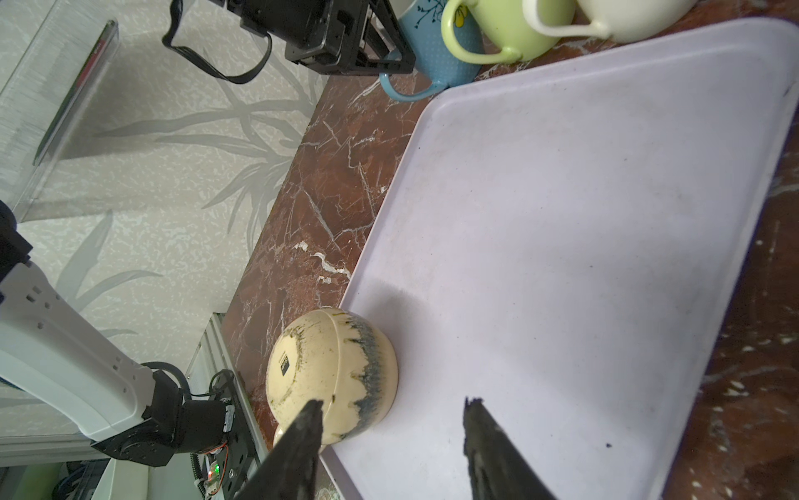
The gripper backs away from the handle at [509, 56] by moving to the left.
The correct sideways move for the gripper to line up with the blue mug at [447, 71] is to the right.
